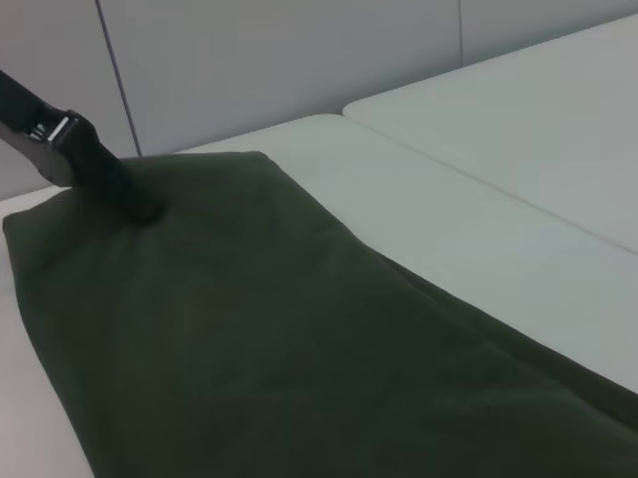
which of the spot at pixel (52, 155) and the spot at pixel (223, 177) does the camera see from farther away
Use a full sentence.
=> From the camera's viewpoint, the farther of the spot at pixel (52, 155) and the spot at pixel (223, 177) is the spot at pixel (223, 177).
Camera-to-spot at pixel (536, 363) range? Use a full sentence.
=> The camera sees the spot at pixel (536, 363) at a depth of 40.0 centimeters.
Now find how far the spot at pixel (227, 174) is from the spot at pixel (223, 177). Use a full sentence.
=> The direct distance between the spot at pixel (223, 177) and the spot at pixel (227, 174) works out to 0.6 centimeters.
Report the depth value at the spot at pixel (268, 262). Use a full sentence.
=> Relative to the camera, the spot at pixel (268, 262) sits at a depth of 53.7 centimeters.
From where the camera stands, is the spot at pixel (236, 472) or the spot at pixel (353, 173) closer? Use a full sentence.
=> Depth-wise, of the spot at pixel (236, 472) and the spot at pixel (353, 173), the nearer is the spot at pixel (236, 472).
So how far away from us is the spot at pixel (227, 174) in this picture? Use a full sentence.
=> Seen from the camera, the spot at pixel (227, 174) lies at a depth of 67.0 centimeters.
